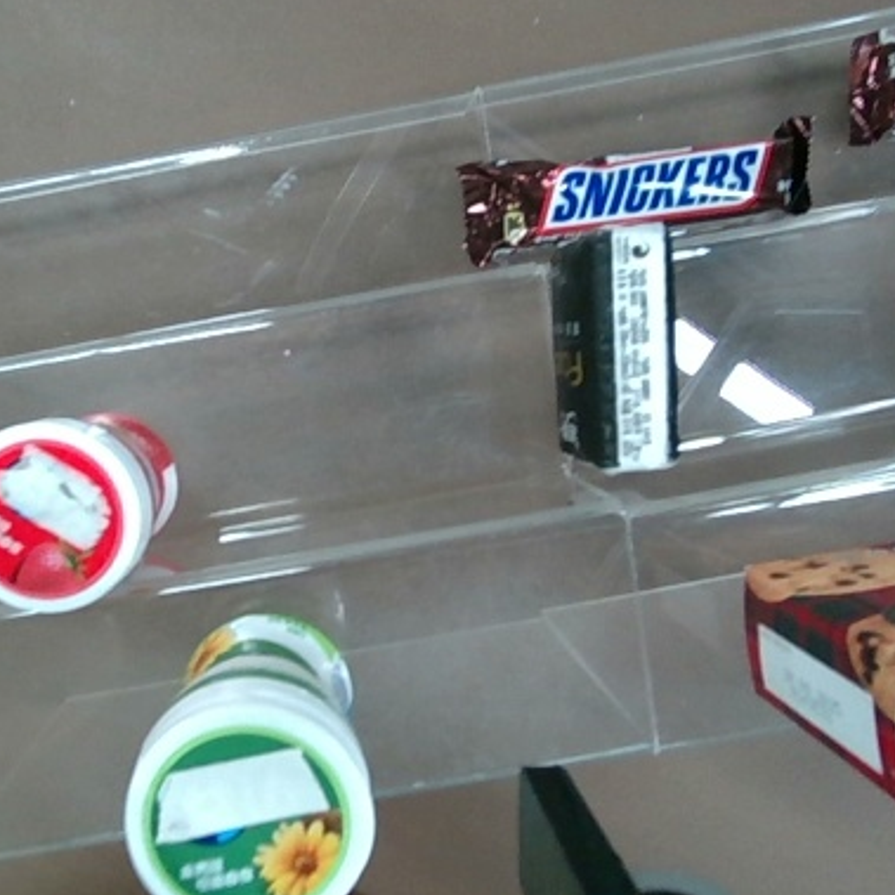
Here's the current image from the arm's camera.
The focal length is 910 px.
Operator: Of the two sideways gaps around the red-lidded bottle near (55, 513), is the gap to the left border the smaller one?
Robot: yes
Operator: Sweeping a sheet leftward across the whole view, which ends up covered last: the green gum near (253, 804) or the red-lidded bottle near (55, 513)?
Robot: the red-lidded bottle
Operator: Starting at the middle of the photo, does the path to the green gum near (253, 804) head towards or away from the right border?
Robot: away from
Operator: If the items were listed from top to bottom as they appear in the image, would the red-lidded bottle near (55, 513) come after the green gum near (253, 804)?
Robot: no
